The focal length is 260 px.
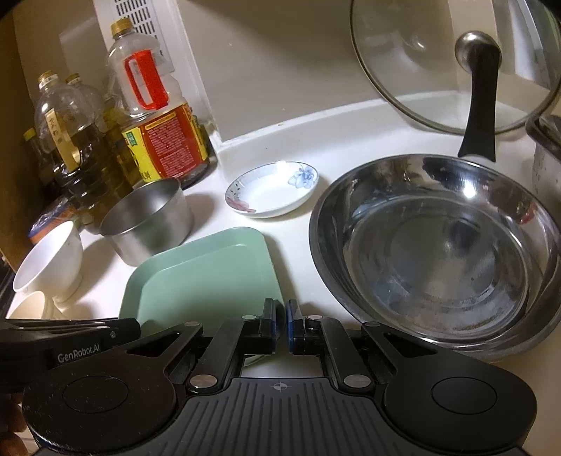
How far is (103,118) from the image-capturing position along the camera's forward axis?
0.387 meters

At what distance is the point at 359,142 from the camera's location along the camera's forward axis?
35.2cm

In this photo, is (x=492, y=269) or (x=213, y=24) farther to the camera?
(x=213, y=24)

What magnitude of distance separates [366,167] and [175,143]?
0.258m

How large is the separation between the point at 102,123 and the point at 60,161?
129 millimetres

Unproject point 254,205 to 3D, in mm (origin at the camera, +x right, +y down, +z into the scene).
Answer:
(-26, -39, 287)

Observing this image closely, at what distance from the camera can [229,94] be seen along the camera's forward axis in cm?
27.7

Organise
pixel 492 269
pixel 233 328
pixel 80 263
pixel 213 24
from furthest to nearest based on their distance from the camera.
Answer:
pixel 80 263, pixel 213 24, pixel 492 269, pixel 233 328

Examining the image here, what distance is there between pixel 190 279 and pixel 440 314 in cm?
19.6

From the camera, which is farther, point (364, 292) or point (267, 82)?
point (267, 82)

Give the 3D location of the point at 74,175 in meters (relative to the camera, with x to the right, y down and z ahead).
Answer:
(-0.298, -0.096, 0.290)

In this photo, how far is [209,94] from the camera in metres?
0.270

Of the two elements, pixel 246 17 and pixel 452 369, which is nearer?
pixel 452 369

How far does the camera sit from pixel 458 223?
0.598 ft

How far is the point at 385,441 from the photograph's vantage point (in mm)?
36

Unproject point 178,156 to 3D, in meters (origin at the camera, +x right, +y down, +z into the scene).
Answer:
(-0.142, -0.120, 0.342)

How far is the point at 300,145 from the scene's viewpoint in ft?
1.085

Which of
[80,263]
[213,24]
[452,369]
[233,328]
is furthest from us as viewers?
[80,263]

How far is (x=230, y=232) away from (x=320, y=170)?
148 mm

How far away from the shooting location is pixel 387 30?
271 mm

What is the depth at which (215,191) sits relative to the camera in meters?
0.342

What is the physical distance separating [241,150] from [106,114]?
14.12 inches

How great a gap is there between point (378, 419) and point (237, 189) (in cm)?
27.8
